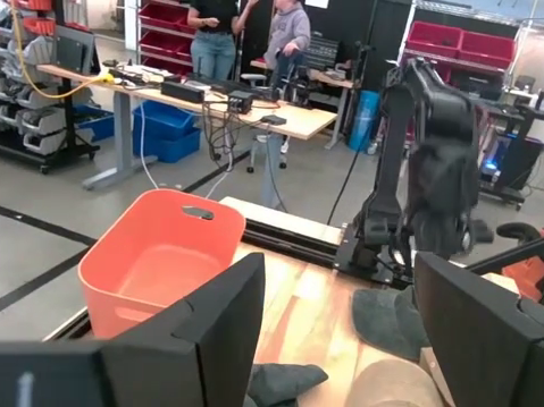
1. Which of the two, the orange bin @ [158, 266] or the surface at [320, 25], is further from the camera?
The surface at [320, 25]
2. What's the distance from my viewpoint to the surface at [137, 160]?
Approx. 336 centimetres
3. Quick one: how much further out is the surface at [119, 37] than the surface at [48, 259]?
Approx. 313 centimetres
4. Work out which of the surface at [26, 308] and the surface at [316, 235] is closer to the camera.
The surface at [316, 235]
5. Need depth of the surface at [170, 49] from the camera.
Approx. 506 centimetres
